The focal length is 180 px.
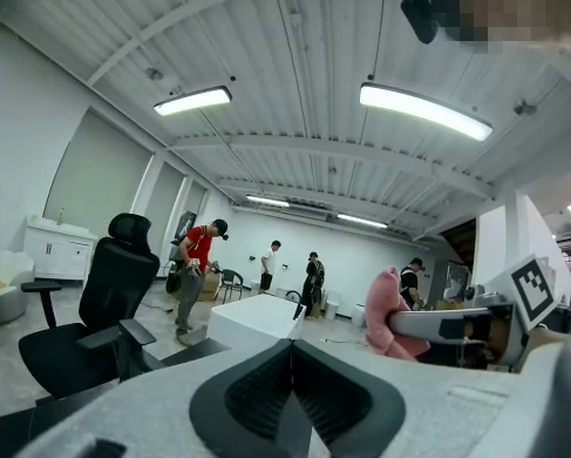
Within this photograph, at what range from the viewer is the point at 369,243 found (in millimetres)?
4720

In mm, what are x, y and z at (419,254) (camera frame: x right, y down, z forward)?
(3894, 646, 4370)

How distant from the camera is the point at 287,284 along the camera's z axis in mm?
4897

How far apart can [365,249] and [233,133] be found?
425.8cm

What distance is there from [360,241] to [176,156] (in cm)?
520.3

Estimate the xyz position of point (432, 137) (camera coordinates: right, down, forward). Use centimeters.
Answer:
(177.2, -117.8, 170.6)

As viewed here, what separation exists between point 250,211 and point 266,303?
11.790 ft

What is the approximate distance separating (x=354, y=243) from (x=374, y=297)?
5.011 m

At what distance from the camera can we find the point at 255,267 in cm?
514.1

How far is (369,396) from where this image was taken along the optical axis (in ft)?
0.133

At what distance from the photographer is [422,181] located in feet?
8.359

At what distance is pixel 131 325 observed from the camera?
27.4 centimetres

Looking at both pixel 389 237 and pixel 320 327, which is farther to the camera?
pixel 389 237

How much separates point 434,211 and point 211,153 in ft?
16.547

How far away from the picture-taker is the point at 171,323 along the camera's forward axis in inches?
76.42

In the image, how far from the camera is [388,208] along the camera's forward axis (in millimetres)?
3772

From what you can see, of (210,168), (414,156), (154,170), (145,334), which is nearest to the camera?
(145,334)

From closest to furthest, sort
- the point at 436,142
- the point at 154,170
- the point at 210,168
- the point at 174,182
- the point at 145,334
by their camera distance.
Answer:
1. the point at 145,334
2. the point at 436,142
3. the point at 154,170
4. the point at 174,182
5. the point at 210,168

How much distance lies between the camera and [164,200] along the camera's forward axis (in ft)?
12.221

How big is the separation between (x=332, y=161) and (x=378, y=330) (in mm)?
3208

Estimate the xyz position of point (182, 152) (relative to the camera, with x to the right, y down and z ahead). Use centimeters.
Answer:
(-231.8, -178.3, 361.4)

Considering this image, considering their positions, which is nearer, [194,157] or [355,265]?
[194,157]

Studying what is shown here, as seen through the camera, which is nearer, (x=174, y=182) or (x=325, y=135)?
(x=325, y=135)
